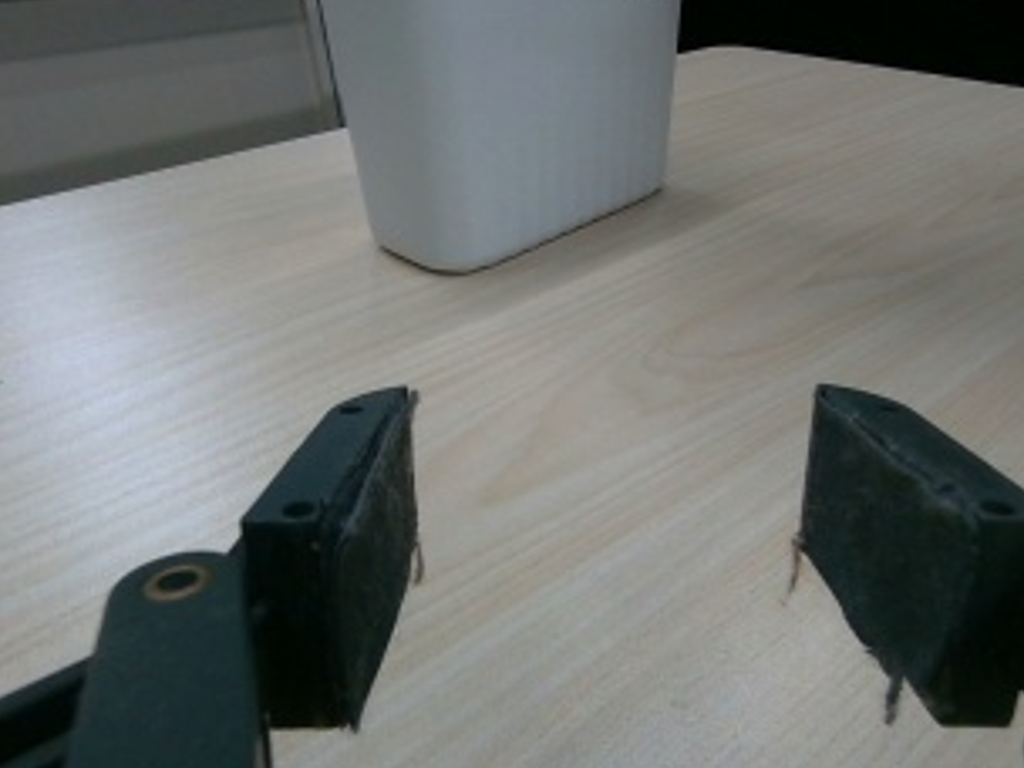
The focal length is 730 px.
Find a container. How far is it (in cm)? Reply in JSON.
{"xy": [500, 72], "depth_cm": 25.3}
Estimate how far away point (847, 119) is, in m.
0.45
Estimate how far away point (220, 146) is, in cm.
149.5
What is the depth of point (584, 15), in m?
0.27
